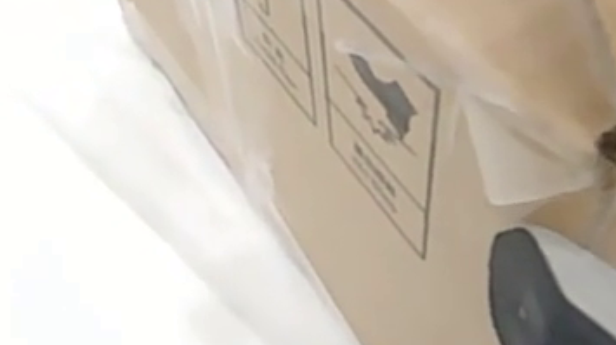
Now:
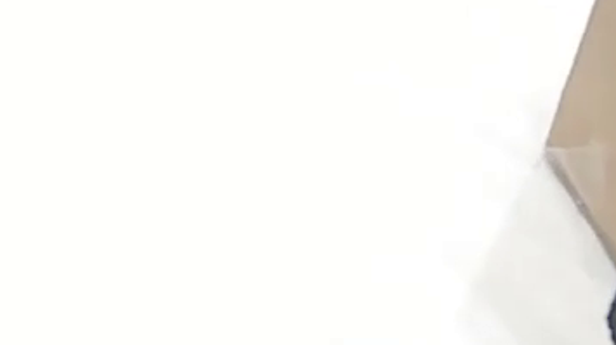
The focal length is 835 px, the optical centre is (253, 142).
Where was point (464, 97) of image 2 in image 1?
[51, 203]
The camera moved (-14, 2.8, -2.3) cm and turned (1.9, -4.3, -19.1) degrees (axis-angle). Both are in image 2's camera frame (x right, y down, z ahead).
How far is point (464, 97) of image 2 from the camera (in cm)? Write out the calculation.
Match in image 1: (51, 203)
Lens distortion: small
Without the rotation = (51, 203) rotated by (-1.9, 4.3, 19.1) degrees = (102, 171)
Shift in x = 102 − 464 = -362 px
Pixels from centre = 102 − 253 = -151 px
Depth = (focal length × move right − pixels from centre × move ahead) ÷ shift = (835 × (-14) − (-151) × (-2.3)) ÷ (-362) = (-11690 − 347.3) ÷ (-362) = -12037.3 ÷ (-362) = 33.3 cm
